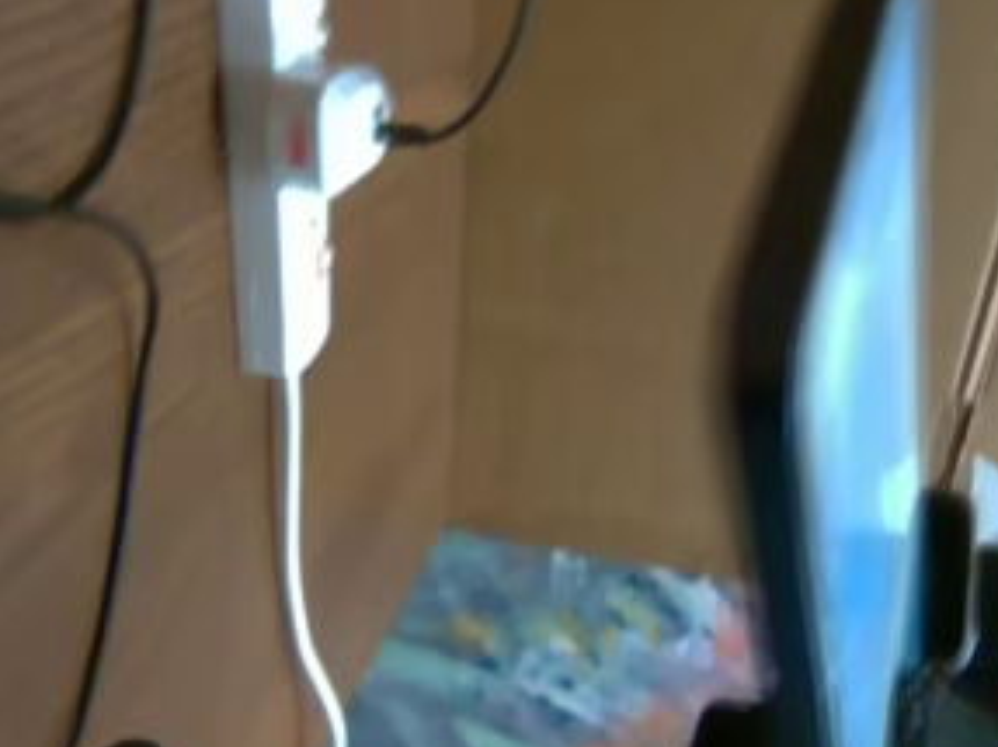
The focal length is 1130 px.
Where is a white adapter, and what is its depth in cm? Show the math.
Location: (300, 109)
Opposite edges: (227, 153), (380, 144)
Size in pixels = √((380 − 227)² + (153 − 144)²) = 153 px
True size ≈ 6.6 cm
Distance = focal length × true size ÷ size in pixels = 1130 × 6.6 ÷ 153 = 48.7 cm
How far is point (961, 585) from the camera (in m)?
0.269
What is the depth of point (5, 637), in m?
0.392
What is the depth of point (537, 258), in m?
0.945
